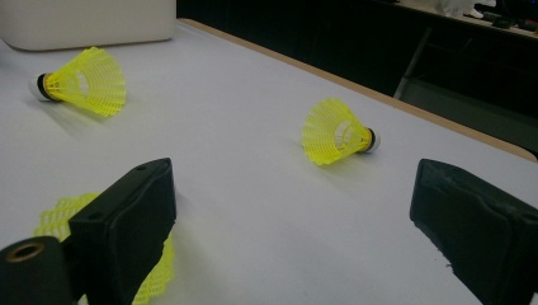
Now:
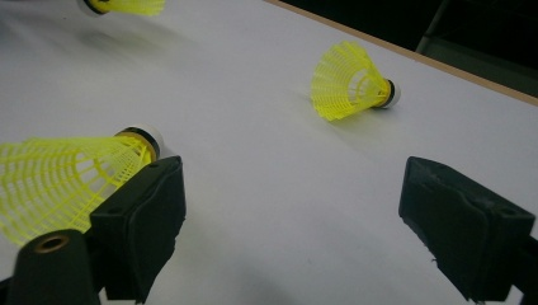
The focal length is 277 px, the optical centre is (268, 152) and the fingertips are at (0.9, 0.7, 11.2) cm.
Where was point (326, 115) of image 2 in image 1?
[316, 159]
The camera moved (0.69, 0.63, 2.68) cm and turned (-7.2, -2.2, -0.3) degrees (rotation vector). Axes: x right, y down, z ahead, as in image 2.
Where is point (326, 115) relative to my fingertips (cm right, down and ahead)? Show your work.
In image 1: (316, 159)
Lens distortion: small
Without the rotation = (316, 159) rotated by (7.2, 2.2, 0.3) degrees = (327, 124)
Shift in y = 124 - 115 = 9 px, too small to triangulate
Depth by eye ≈ 24.0 cm
Right of the camera = (x - centre x) * depth / focal length = (326 - 268) * 24.0 / 277 = 5.0 cm
Down from the camera = (y - centre y) * depth / focal length = (115 - 152) * 24.0 / 277 = -3.2 cm
Offset = (right, down, depth) - fingertips = (5.0, -3.2, 24.0) - (0.9, 0.7, 11.2) = (4.1, -3.9, 12.8) cm
Between the fingers? no
